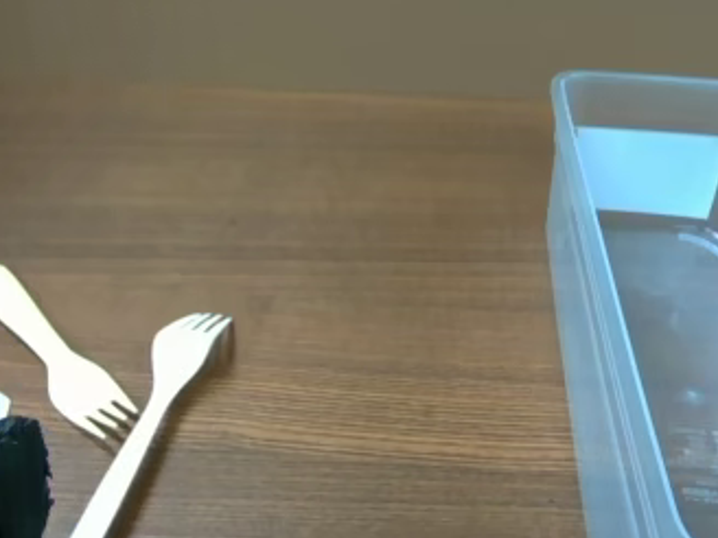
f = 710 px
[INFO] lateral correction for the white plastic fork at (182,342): left
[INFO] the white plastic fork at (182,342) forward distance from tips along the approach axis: 19.9 cm
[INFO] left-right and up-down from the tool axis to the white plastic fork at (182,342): left 9.8 cm, then down 13.4 cm
